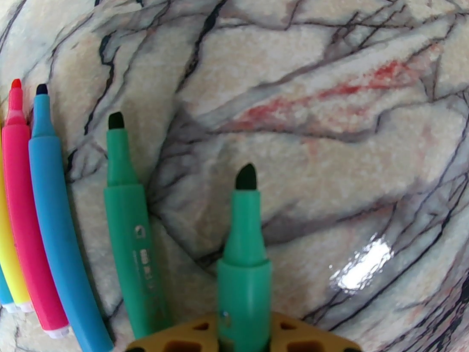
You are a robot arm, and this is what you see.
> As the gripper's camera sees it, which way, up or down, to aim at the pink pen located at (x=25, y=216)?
up
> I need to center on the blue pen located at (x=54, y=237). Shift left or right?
left
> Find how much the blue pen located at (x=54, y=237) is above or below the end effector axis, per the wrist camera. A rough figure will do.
2 cm up
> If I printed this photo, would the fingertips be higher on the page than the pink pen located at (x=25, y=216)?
no
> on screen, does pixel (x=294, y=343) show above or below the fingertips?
below
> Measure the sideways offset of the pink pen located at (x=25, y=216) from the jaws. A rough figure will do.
9 cm left
